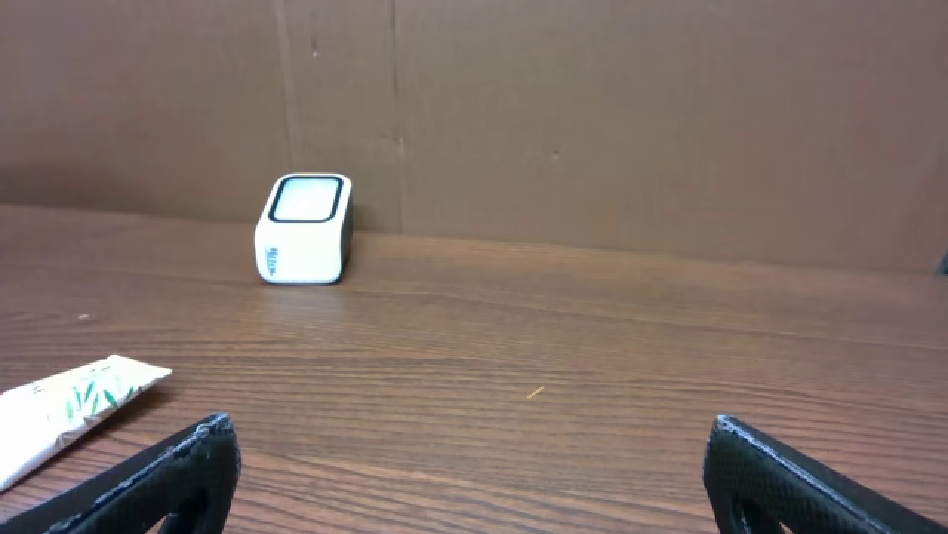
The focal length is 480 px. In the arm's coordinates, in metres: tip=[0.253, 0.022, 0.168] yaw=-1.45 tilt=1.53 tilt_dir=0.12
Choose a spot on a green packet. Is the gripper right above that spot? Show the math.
Green packet: at (51, 408)
Where the gripper would land: below the picture
Gap right in the picture: about -0.261 m
Gap up in the picture: about 0.157 m
Picture right, in the arm's axes = (cos(yaw), sin(yaw)) = (cos(-1.45), sin(-1.45)) = (0.121, -0.993)
Picture up, in the arm's axes = (-sin(yaw), cos(yaw)) = (0.993, 0.121)
Move = gap right * picture right + gap up * picture up = -0.261 * (0.121, -0.993) + 0.157 * (0.993, 0.121) = (0.124, 0.278) m
New position = tip + move = (0.253, 0.022) + (0.124, 0.278) = (0.377, 0.300) m
Length of the move = sqrt(0.124^2 + 0.278^2) = 0.304 m
Lined up (within 0.02 m)? 0.304 >= 0.02, so no
